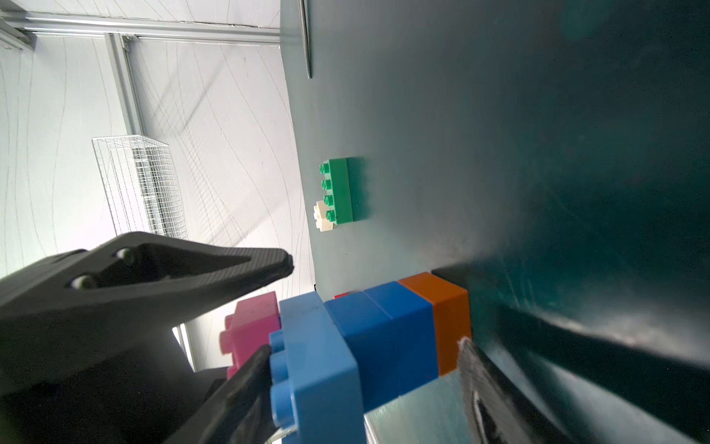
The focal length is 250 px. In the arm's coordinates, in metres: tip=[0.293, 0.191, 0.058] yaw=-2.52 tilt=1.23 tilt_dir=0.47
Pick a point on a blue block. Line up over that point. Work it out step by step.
Blue block: at (366, 327)
Going straight down, the gripper lands at: (388, 352)
Offset right in the image ~ -0.001 m
Offset up in the image ~ 0.013 m
Image right, in the arm's axes = (cos(yaw), sin(yaw)) = (cos(-2.52), sin(-2.52)) = (-0.813, -0.582)
Image up, in the arm's axes = (-sin(yaw), cos(yaw)) = (0.582, -0.813)
Move = offset right * image right + offset up * image up = -0.001 * (-0.813, -0.582) + 0.013 * (0.582, -0.813) = (0.008, -0.010) m
Goal = tip + move = (0.293, 0.191) + (0.008, -0.010) = (0.301, 0.181) m
Length of the move = sqrt(0.008**2 + (-0.010)**2) = 0.013 m
Lined up before moving (within 0.02 m)? 0.013 < 0.02, so yes
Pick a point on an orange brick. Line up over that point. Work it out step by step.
Orange brick: at (447, 296)
Going straight down, the gripper lands at: (388, 352)
Offset right in the image ~ -0.003 m
Offset up in the image ~ 0.015 m
Image right, in the arm's axes = (cos(yaw), sin(yaw)) = (cos(-2.52), sin(-2.52)) = (-0.813, -0.582)
Image up, in the arm's axes = (-sin(yaw), cos(yaw)) = (0.582, -0.813)
Move = offset right * image right + offset up * image up = -0.003 * (-0.813, -0.582) + 0.015 * (0.582, -0.813) = (0.011, -0.010) m
Goal = tip + move = (0.293, 0.191) + (0.011, -0.010) = (0.304, 0.181) m
Length of the move = sqrt(0.011**2 + (-0.010)**2) = 0.015 m
Lined up before moving (within 0.02 m)? 0.015 < 0.02, so yes
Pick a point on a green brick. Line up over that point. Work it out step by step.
Green brick: at (334, 168)
Going straight down, the gripper lands at: (388, 352)
Offset right in the image ~ -0.178 m
Offset up in the image ~ 0.043 m
Image right, in the arm's axes = (cos(yaw), sin(yaw)) = (cos(-2.52), sin(-2.52)) = (-0.813, -0.582)
Image up, in the arm's axes = (-sin(yaw), cos(yaw)) = (0.582, -0.813)
Move = offset right * image right + offset up * image up = -0.178 * (-0.813, -0.582) + 0.043 * (0.582, -0.813) = (0.170, 0.069) m
Goal = tip + move = (0.293, 0.191) + (0.170, 0.069) = (0.463, 0.260) m
Length of the move = sqrt(0.170**2 + 0.069**2) = 0.183 m
Lined up before moving (within 0.02 m)? 0.183 >= 0.02, so no
